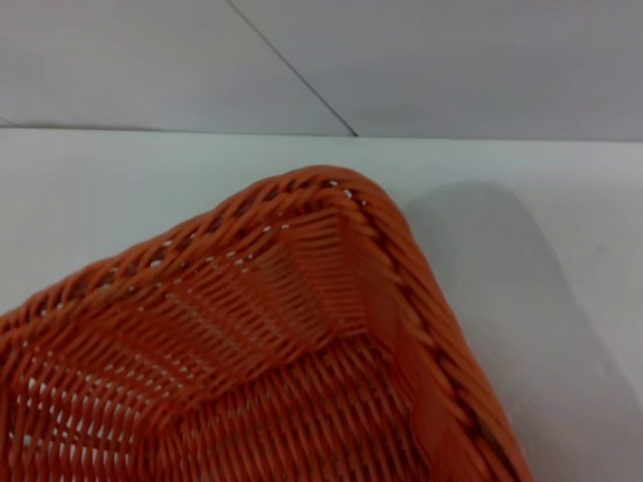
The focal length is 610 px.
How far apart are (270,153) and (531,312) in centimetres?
18.7

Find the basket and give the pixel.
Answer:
(281, 332)

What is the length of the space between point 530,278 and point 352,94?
0.12m

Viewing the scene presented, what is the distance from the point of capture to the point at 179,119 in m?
0.40

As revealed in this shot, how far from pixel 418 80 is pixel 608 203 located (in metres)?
0.10

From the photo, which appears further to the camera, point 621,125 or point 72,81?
point 72,81

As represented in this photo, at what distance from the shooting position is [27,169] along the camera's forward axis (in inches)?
20.16

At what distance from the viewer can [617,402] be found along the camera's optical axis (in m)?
0.23

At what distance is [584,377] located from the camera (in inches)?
9.48

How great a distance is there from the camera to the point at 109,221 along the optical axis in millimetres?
431

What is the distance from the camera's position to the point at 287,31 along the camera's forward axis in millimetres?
259

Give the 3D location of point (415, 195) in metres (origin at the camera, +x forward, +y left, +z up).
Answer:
(0.311, -0.045, 0.024)

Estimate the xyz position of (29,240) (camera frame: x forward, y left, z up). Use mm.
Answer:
(470, 229, 1)

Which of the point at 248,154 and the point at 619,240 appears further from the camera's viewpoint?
the point at 248,154

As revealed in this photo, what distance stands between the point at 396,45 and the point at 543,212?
0.10m

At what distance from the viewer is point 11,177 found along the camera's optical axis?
51.9 centimetres

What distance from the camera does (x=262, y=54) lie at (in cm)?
28.5
